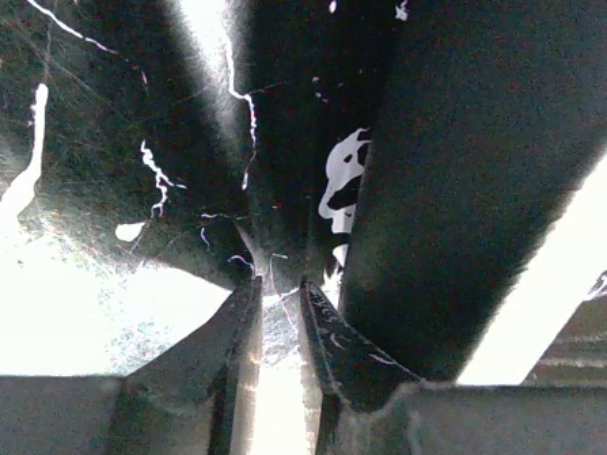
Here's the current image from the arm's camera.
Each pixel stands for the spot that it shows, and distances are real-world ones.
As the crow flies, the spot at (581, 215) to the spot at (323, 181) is 7 cm.
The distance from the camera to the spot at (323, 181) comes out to 14 cm.
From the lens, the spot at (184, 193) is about 12 cm away.
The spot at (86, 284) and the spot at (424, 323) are 8 cm apart.
